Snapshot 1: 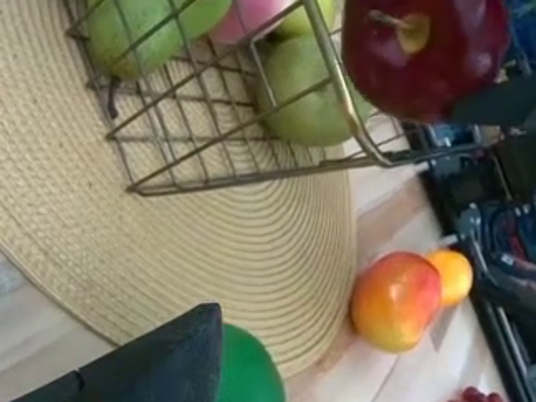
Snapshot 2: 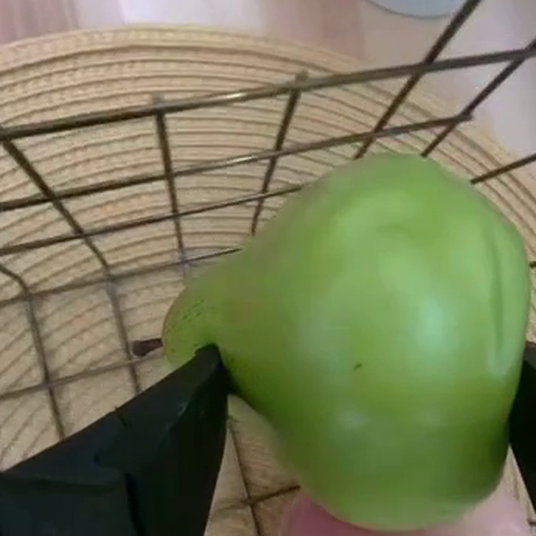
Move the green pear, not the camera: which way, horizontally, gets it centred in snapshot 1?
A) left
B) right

B

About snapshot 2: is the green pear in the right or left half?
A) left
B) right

B

